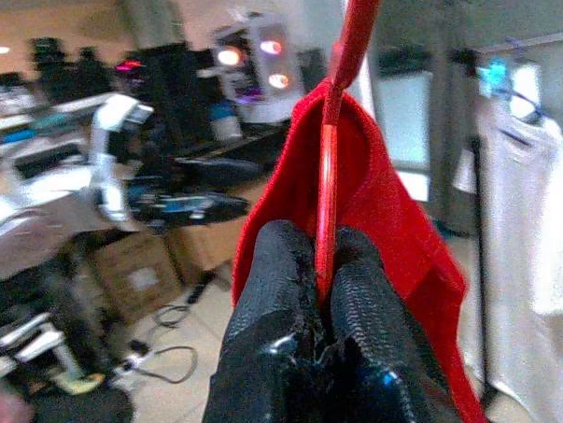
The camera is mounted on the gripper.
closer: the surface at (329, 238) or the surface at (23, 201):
surface at (329, 238)
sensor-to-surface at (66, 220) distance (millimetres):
347
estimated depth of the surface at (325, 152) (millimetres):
82
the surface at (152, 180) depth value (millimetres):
326
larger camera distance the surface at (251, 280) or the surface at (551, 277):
surface at (551, 277)
